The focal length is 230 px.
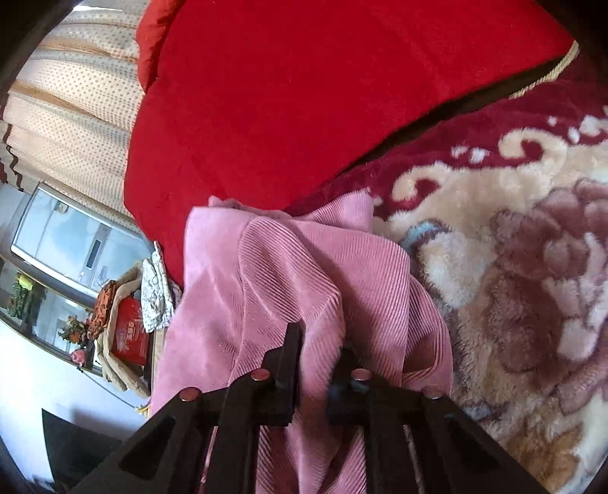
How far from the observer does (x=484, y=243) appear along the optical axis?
0.108 metres

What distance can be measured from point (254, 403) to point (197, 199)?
55.7 centimetres

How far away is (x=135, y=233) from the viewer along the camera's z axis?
1.254m

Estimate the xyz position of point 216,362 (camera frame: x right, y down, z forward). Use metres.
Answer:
(-0.057, 0.060, 0.129)

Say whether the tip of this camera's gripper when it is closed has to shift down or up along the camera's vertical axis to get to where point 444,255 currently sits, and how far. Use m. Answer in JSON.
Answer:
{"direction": "up", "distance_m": 0.043}

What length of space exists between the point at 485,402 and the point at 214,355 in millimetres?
157

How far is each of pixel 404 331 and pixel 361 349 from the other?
0.065 feet

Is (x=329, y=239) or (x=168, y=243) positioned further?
(x=168, y=243)

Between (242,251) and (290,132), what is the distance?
231 mm

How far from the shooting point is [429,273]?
0.425ft

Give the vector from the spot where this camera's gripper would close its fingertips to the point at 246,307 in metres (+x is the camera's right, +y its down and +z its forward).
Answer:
(-0.036, -0.012, 0.003)

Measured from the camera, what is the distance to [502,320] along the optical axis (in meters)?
0.085

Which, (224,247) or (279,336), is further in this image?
(224,247)

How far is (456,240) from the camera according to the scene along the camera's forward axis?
125mm

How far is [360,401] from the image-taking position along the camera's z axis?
0.066 m

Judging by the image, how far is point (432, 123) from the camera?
0.610ft

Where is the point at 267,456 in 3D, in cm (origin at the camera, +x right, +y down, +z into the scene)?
(-1.7, 7.9, 7.2)

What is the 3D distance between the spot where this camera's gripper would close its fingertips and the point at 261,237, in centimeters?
6.1

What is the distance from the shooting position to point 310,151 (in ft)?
0.957

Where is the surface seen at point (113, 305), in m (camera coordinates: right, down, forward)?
(-0.893, 0.182, 0.785)

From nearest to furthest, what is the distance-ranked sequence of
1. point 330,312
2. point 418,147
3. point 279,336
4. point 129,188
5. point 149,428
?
point 149,428 → point 330,312 → point 279,336 → point 418,147 → point 129,188

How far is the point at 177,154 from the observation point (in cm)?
46.2

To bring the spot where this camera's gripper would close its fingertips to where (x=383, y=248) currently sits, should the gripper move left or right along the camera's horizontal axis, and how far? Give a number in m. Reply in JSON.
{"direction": "right", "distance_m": 0.035}

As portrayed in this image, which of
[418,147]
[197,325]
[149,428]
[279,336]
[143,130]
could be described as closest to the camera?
[149,428]

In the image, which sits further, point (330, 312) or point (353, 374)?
point (330, 312)

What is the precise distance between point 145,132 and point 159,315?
2.277ft

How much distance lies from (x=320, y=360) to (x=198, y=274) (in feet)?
0.462
